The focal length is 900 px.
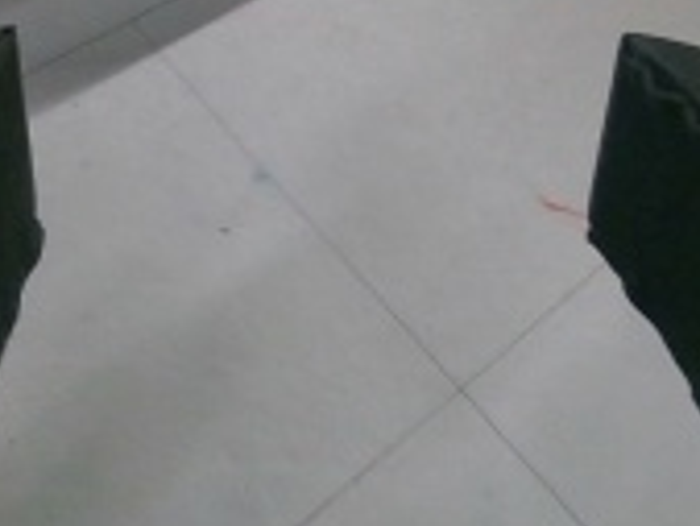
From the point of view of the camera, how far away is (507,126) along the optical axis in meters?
0.175

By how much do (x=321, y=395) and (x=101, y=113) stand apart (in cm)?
6.4

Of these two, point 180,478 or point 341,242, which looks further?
point 341,242

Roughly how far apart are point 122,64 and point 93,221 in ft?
0.112

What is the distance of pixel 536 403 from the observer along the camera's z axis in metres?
0.150

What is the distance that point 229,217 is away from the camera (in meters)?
0.154

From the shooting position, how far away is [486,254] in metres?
0.161

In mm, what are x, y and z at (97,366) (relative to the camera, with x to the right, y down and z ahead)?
(-39, 16, 138)

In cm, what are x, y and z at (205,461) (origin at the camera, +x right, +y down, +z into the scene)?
(-2.2, 2.9, 13.5)

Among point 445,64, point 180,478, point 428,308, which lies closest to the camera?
point 180,478

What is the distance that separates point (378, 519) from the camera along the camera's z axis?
0.449ft

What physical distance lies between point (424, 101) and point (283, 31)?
3.1cm

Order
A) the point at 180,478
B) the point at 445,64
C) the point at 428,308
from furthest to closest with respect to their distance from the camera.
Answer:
the point at 445,64
the point at 428,308
the point at 180,478

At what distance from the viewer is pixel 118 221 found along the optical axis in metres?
0.150

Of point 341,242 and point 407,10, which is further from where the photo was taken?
point 407,10

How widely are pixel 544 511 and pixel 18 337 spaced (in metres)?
0.085

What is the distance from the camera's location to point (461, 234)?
162 millimetres

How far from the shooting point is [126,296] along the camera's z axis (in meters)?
0.144

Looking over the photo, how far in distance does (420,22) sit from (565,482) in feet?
0.303

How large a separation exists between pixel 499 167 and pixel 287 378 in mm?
58

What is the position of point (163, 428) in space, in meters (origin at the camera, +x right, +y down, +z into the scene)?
(-0.028, 0.025, 0.136)

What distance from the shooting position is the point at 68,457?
0.132 meters
